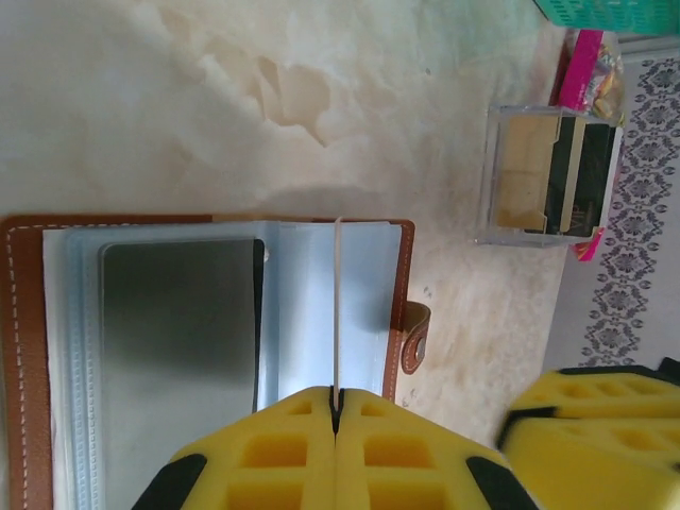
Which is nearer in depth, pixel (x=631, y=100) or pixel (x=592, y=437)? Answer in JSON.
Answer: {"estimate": "pixel (x=592, y=437)"}
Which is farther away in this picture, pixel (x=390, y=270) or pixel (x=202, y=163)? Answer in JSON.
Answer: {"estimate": "pixel (x=390, y=270)"}
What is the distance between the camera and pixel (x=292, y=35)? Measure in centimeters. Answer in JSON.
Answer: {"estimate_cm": 15.6}
